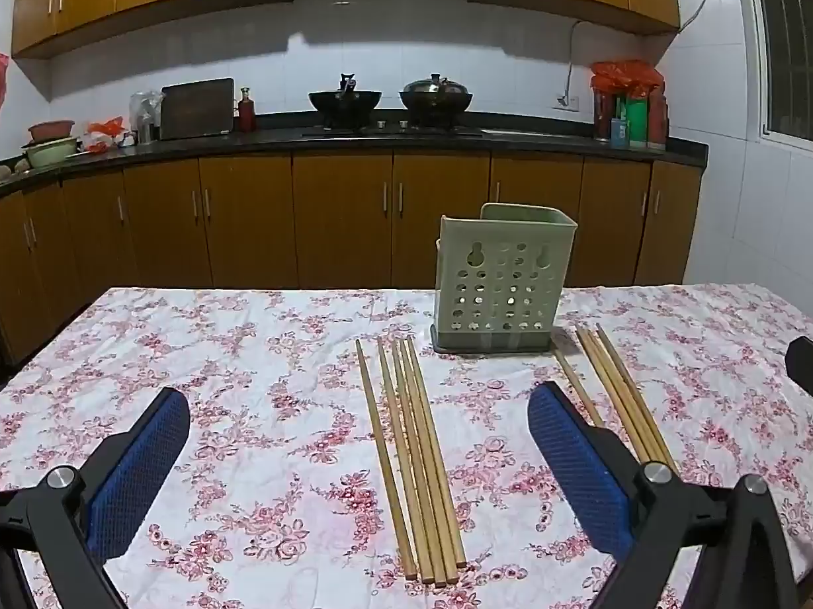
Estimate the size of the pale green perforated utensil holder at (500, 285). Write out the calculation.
Physical size ≈ 15.7 cm
Opposite edges: (498, 353), (509, 204)
Size in the image = √((509 - 498)² + (353 - 204)²) = 149 px
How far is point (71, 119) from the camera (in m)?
1.92
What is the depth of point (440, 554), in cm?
20.0
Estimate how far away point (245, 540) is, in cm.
20.9
